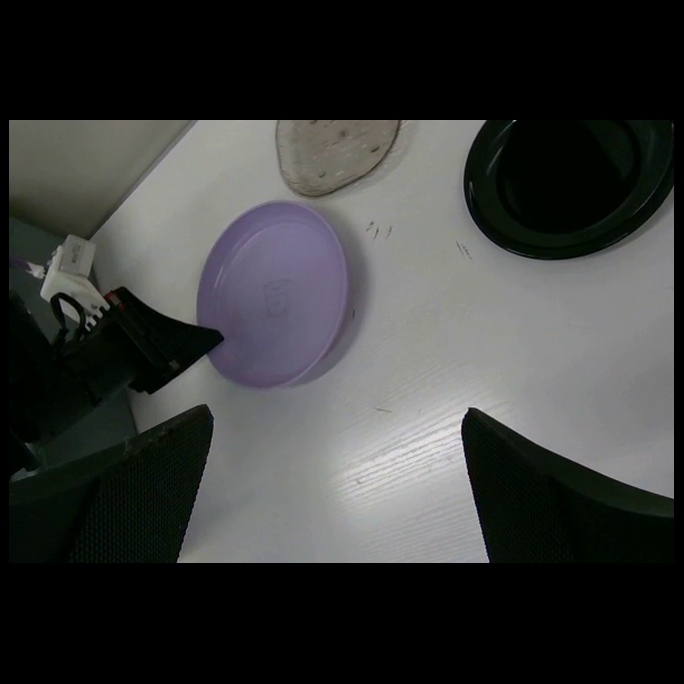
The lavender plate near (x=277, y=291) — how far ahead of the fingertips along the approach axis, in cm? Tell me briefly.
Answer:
28.2 centimetres.
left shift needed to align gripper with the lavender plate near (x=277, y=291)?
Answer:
yes
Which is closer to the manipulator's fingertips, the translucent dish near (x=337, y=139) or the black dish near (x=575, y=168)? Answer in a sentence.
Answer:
Closer one's the black dish.
